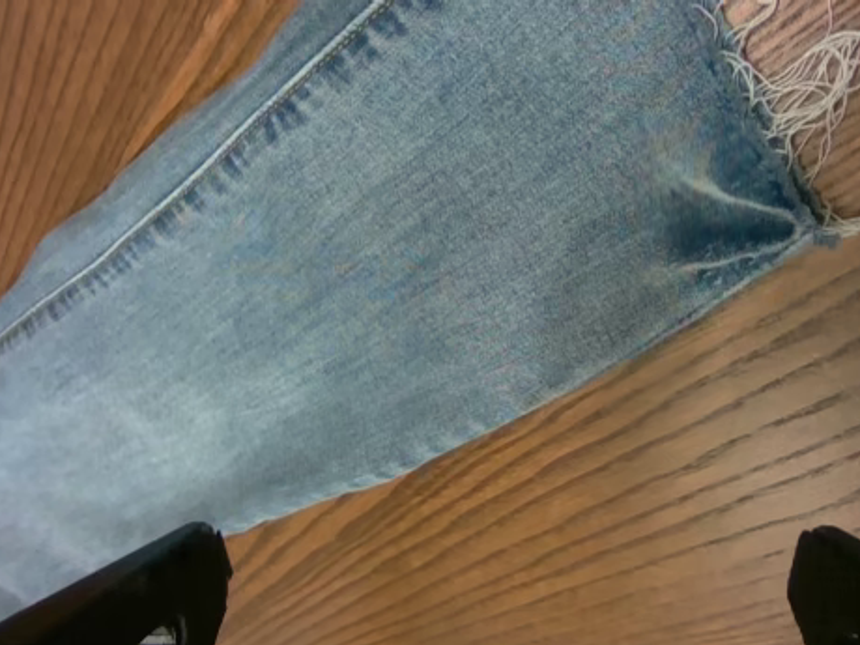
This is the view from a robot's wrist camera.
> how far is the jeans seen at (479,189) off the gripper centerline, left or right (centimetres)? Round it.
left by 1
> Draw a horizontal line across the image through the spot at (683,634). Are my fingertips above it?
yes
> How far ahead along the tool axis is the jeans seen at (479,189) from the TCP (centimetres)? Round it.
11
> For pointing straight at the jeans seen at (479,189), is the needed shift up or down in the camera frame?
up
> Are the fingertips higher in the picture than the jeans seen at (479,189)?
no
